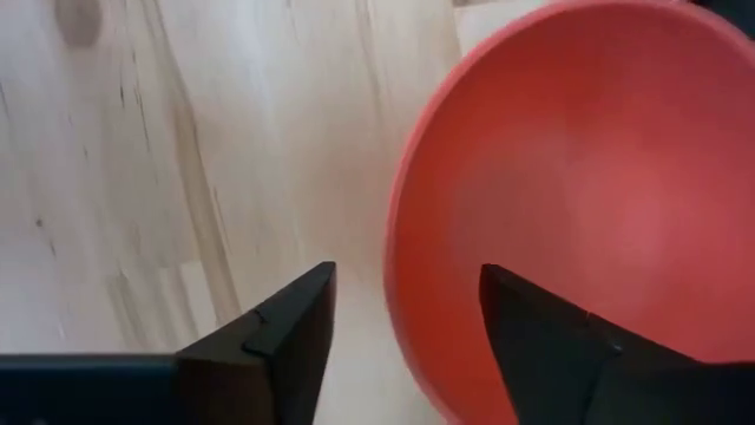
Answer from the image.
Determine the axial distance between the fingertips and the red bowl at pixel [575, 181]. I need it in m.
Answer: 0.050 meters.
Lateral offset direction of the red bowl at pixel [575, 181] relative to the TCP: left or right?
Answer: Right.
